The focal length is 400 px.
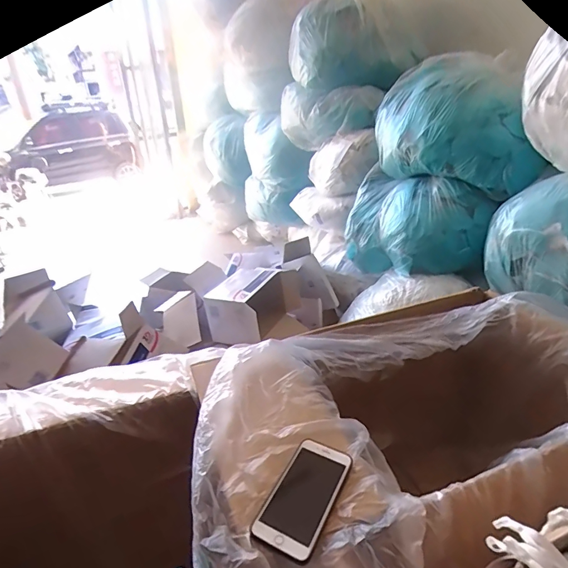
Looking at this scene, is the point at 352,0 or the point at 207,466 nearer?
the point at 207,466

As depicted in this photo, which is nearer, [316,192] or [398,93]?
[398,93]

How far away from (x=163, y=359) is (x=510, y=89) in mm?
1484

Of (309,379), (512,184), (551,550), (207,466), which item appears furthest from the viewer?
(512,184)

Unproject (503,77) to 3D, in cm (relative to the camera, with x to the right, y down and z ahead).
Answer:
(84.6, -79.5, 153.5)

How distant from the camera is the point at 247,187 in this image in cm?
263.6

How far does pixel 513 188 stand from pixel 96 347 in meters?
1.645

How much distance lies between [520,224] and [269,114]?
1.722 m

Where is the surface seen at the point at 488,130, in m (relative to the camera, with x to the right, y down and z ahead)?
(0.701, -0.527, 1.370)

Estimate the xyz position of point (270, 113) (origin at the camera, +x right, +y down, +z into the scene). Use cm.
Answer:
(-8.4, -104.5, 244.0)

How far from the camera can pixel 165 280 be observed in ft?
6.688

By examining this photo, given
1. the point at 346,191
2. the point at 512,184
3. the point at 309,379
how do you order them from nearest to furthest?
the point at 309,379
the point at 512,184
the point at 346,191

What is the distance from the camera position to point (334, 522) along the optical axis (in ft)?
1.625

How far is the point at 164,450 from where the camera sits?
0.750 meters

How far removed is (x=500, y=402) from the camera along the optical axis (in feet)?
3.493

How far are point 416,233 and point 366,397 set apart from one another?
26.11 inches

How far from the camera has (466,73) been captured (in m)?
1.487

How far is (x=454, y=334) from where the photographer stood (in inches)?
35.23

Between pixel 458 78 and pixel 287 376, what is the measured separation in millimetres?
1379

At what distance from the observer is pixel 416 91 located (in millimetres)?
1596

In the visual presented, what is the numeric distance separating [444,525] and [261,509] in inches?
9.57

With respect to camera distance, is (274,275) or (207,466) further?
(274,275)

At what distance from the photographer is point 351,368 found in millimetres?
828
